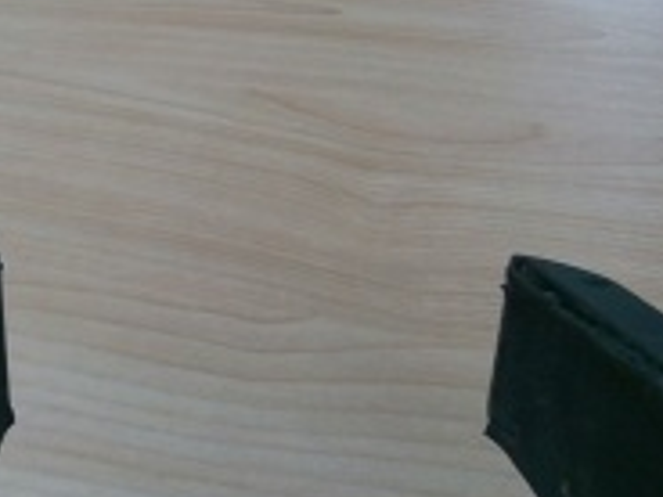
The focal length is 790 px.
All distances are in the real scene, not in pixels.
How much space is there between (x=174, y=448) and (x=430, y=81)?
16.7 centimetres

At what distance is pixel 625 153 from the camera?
272mm

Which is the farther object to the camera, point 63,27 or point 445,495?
point 63,27

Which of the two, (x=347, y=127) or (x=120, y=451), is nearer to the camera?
(x=120, y=451)

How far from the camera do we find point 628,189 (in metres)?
0.261

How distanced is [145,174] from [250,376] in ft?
0.270

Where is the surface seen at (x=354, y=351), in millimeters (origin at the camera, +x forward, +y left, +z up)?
(209, -5, -27)

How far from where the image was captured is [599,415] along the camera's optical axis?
3.30 inches

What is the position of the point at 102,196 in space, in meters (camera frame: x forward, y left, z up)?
(0.238, 0.072, 0.016)

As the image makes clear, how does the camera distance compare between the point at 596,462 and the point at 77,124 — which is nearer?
the point at 596,462

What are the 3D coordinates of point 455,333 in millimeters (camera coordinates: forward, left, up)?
(217, -32, -22)

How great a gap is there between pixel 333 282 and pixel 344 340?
0.020 meters

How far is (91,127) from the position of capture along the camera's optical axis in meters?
0.259

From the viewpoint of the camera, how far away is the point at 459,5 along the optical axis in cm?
32.6

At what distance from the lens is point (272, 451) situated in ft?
0.615

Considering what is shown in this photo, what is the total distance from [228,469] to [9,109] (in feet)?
0.512

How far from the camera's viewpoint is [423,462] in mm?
190

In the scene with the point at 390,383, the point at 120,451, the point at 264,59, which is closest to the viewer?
the point at 120,451

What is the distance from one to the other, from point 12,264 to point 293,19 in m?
0.154

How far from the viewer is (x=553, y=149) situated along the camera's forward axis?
270mm

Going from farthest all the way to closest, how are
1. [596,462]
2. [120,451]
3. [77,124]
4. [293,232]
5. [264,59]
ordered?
[264,59], [77,124], [293,232], [120,451], [596,462]

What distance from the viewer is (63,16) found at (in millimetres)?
303

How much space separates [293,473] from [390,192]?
9.9cm
